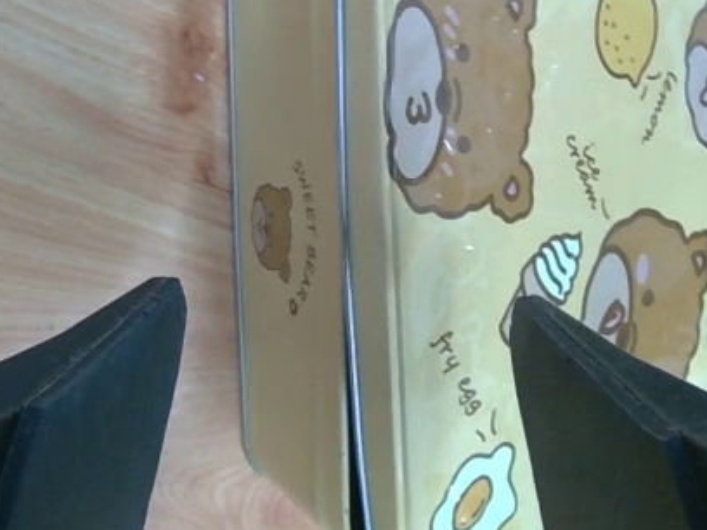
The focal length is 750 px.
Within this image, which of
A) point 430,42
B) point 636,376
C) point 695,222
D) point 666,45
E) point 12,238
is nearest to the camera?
point 636,376

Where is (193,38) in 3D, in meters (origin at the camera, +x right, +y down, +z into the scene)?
(-0.045, -0.064, 0.206)

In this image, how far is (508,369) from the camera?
20.2 cm

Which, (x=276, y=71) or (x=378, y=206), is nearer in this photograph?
(x=378, y=206)

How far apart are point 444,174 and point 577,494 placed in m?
0.089

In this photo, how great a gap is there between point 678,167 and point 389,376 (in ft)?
0.398

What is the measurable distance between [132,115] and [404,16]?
0.082 m

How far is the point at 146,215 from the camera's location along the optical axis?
0.208m

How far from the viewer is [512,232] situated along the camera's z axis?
194 mm

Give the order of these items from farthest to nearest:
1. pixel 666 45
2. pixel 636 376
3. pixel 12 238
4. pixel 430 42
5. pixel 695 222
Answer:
1. pixel 695 222
2. pixel 666 45
3. pixel 12 238
4. pixel 430 42
5. pixel 636 376

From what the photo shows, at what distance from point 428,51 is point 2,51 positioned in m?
0.105

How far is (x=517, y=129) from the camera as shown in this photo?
0.189 metres

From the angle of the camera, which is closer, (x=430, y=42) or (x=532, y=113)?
(x=430, y=42)

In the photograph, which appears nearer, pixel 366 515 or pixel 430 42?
pixel 430 42

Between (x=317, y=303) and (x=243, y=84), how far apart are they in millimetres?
66

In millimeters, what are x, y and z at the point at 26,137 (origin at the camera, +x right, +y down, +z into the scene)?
(-83, -32, 187)

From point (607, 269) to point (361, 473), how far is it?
93 millimetres

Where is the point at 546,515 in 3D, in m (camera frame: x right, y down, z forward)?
(0.031, 0.040, 0.123)

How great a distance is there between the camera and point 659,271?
0.774 ft

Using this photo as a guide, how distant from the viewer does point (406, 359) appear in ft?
0.592

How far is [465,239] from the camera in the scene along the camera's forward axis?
0.604 ft

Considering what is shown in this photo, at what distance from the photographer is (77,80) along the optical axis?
0.191 meters

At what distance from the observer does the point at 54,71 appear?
0.616ft
